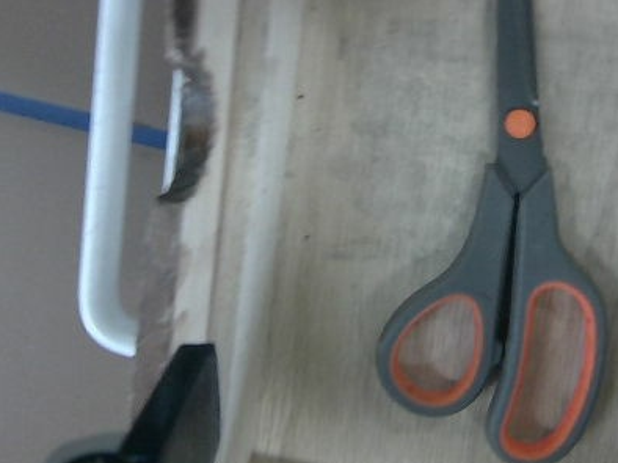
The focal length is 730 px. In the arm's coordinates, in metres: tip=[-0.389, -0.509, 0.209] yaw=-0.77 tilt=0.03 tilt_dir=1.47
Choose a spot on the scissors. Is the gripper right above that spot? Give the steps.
Scissors: pixel (515, 311)
Spot straight below the gripper: (418, 294)
Error right in the image ≈ 0.032 m
Error up in the image ≈ -0.005 m
Image right, in the arm's axes = (cos(yaw), sin(yaw)) = (cos(-0.77), sin(-0.77)) = (0.718, -0.696)
Image up, in the arm's axes = (-sin(yaw), cos(yaw)) = (0.696, 0.718)
Move = error right × image right + error up × image up = 0.032 × (0.718, -0.696) + (-0.005) × (0.696, 0.718) = (0.019, -0.026) m
New position = tip + move = (-0.389, -0.509) + (0.019, -0.026) = (-0.370, -0.535) m
Length of the move = √(0.019² + (-0.026)²) = 0.032 m
Lined up (within 0.02 m)? 0.032 ≥ 0.02, so no
